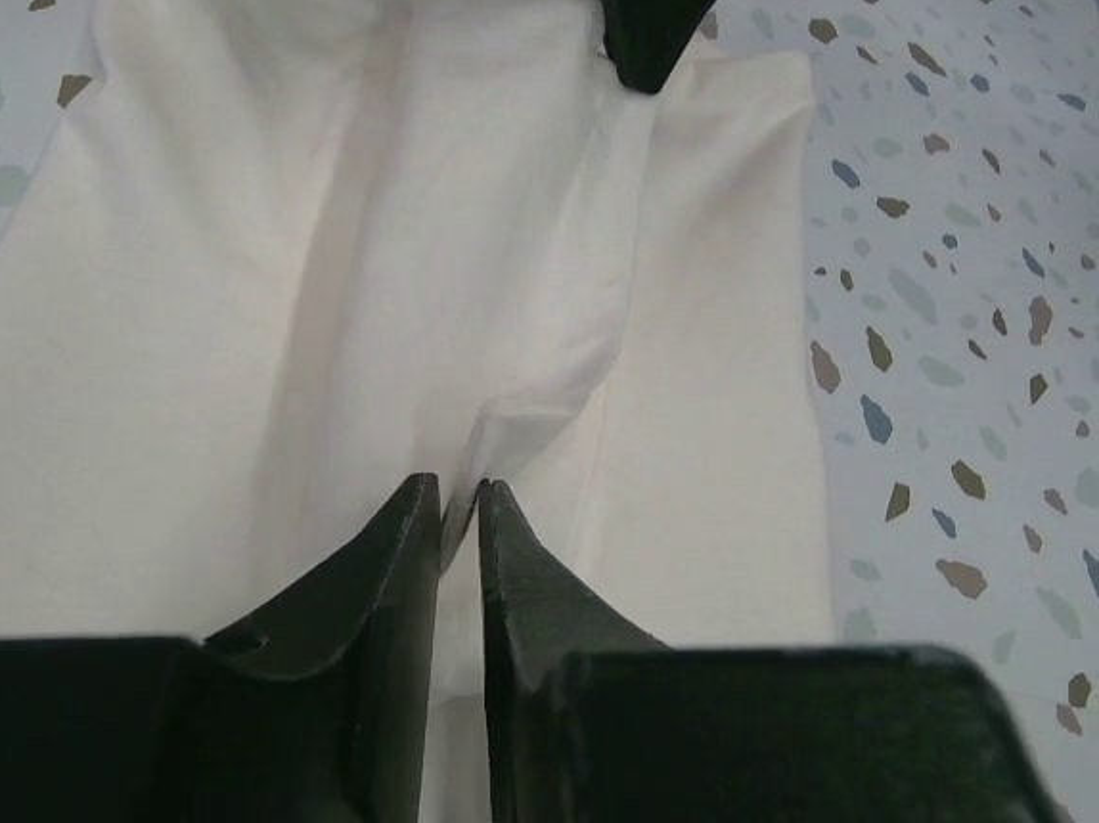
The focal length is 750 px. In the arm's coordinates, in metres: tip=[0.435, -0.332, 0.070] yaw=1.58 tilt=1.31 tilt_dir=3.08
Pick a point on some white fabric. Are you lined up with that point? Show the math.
White fabric: pixel (318, 259)
Where the gripper would land, going straight down: (409, 556)
Offset right in the picture ≈ -0.032 m
Offset up in the picture ≈ 0.087 m
Picture right, in the arm's axes = (cos(yaw), sin(yaw)) = (cos(1.58), sin(1.58)) = (-0.009, 1.000)
Picture up, in the arm's axes = (-sin(yaw), cos(yaw)) = (-1.000, -0.009)
Move = offset right · picture right + offset up · picture up = -0.032 · (-0.009, 1.000) + 0.087 · (-1.000, -0.009) = (-0.087, -0.033) m
New position = tip + move = (0.435, -0.332) + (-0.087, -0.033) = (0.348, -0.365) m
Distance to move = √((-0.087)² + (-0.033)²) = 0.093 m
Lined up (within 0.02 m)? 0.093 ≥ 0.02, so no
